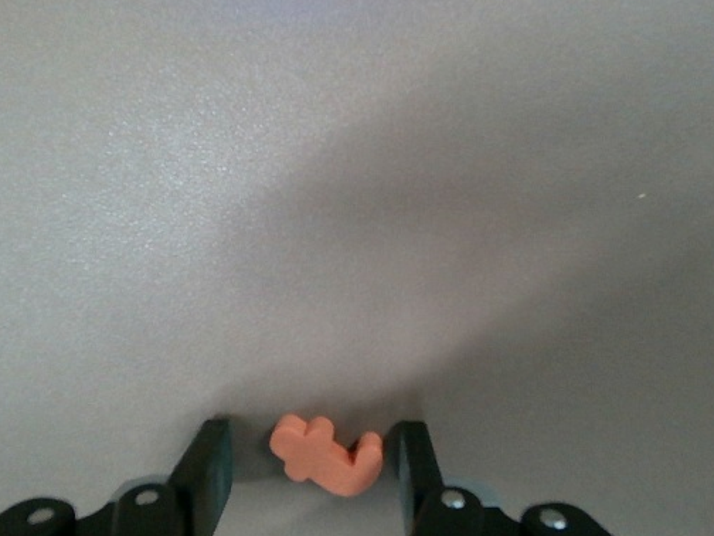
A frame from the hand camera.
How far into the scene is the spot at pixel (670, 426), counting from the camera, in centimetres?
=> 15 centimetres.
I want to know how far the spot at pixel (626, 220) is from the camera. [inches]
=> 6 inches.
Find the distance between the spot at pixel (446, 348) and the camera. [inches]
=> 6 inches.
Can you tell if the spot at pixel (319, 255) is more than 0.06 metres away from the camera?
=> Yes.
